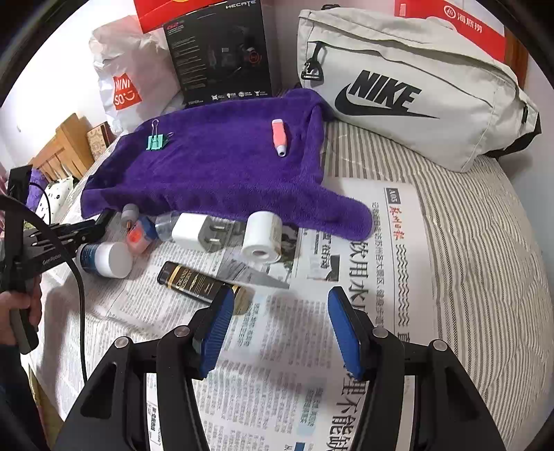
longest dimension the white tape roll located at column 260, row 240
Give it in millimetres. 42 millimetres
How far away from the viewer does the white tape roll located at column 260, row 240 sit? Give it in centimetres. 15.0 centimetres
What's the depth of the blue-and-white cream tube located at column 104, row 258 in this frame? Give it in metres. 0.148 metres
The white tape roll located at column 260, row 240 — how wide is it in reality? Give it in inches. 1.1 inches
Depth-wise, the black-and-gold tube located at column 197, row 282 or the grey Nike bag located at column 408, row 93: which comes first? The black-and-gold tube
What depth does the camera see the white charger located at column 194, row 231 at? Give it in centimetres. 16.4 centimetres
